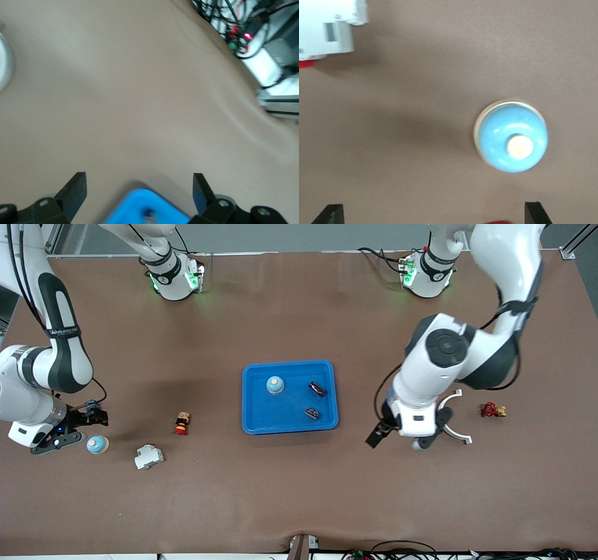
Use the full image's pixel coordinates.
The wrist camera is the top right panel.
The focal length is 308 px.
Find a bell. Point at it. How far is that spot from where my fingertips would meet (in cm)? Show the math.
Where the fingertips would meet: pixel (434, 208), depth ≈ 16.4 cm
Bell: pixel (510, 136), depth ≈ 24.4 cm
Ahead = object depth − fingertip depth = 24.4 − 16.4 = 8.0 cm
Right of the fingertips ≈ 5.5 cm
Down from the fingertips ≈ -2.8 cm
Straight-line distance = √(ahead² + right² + down²) = √(8.0² + 5.5² + (-2.8)²) = 10.1 cm
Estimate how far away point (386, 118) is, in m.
0.275
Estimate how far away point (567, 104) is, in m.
0.279
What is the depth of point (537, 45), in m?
0.270
